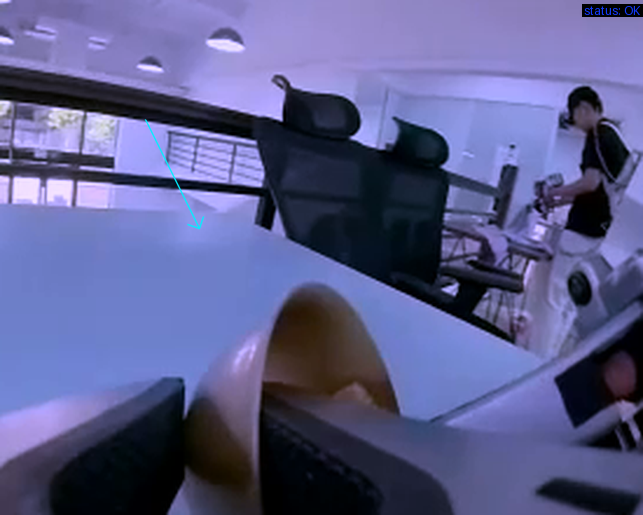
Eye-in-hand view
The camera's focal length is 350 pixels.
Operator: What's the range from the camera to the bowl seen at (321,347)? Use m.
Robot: 0.15 metres.
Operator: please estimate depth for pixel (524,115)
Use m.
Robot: 4.60 metres.
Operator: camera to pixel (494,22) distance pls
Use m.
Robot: 3.44 metres.
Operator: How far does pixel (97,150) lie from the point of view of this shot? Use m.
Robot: 5.86 metres.
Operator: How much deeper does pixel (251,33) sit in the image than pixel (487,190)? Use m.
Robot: 2.58 metres.
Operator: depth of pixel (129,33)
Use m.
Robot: 4.85 metres.
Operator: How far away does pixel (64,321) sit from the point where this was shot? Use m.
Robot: 0.24 metres.
